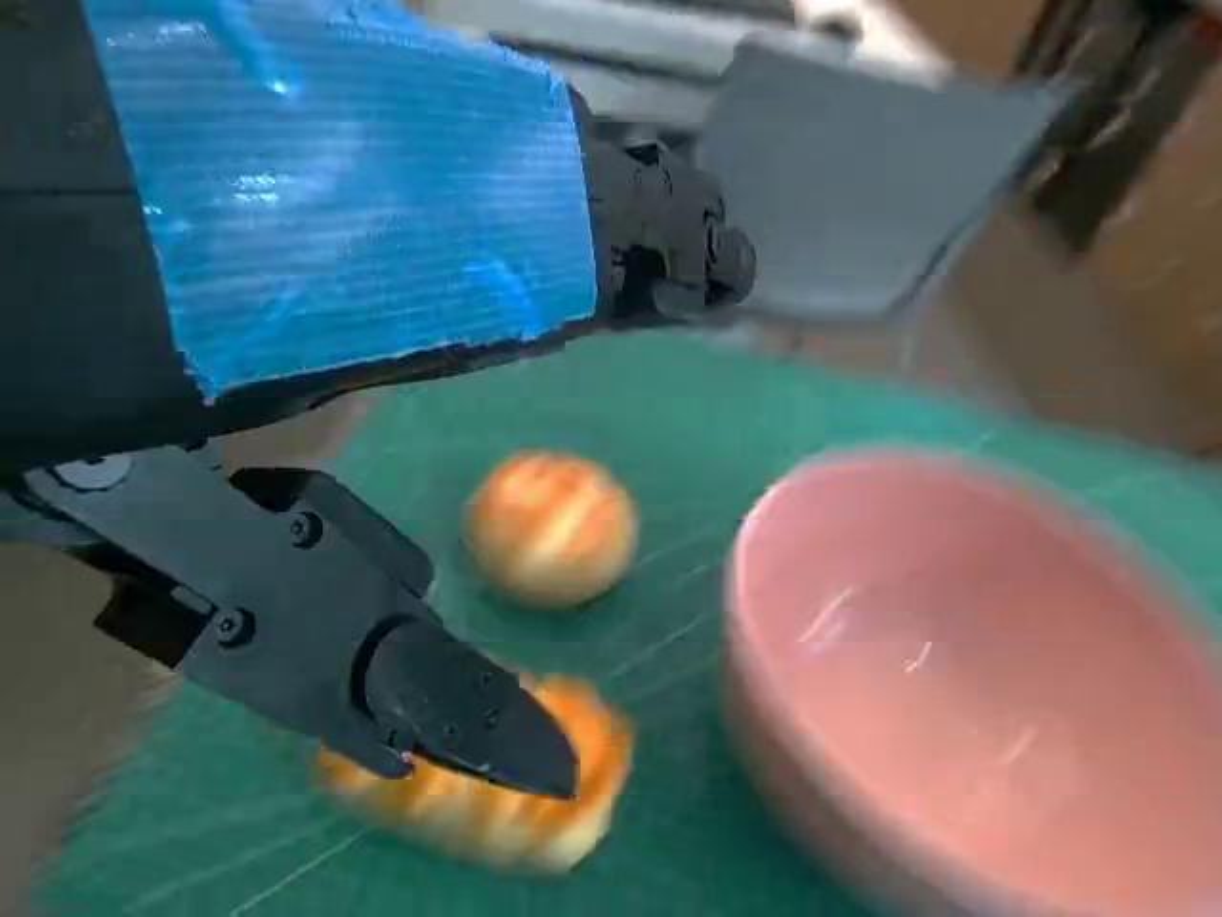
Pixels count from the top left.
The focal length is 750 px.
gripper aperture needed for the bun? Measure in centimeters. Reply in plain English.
Just about 8.2 cm.
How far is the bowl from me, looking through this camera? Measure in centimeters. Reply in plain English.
Depth: 34.0 cm.
